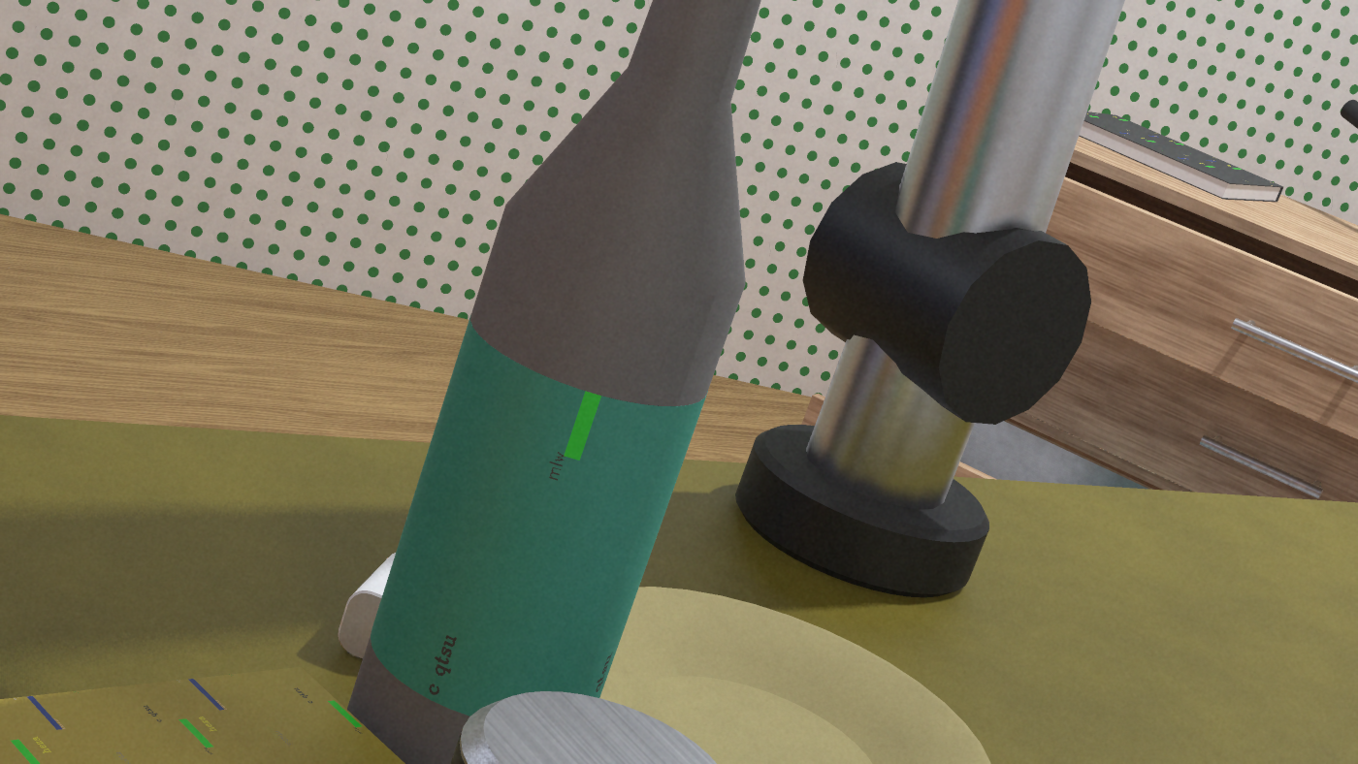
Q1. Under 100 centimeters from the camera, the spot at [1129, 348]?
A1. No.

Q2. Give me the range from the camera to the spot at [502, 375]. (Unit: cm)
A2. 63.8 centimeters.

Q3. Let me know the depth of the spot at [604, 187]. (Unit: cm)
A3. 62.4 centimeters.

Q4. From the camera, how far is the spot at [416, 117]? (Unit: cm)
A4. 320.0 centimeters.

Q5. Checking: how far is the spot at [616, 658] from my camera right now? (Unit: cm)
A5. 80.7 centimeters.

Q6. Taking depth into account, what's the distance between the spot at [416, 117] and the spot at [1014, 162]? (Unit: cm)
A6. 233.3 centimeters.

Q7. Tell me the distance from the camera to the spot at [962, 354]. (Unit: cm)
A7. 95.3 centimeters.

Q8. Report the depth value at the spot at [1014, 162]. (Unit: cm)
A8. 94.7 centimeters.

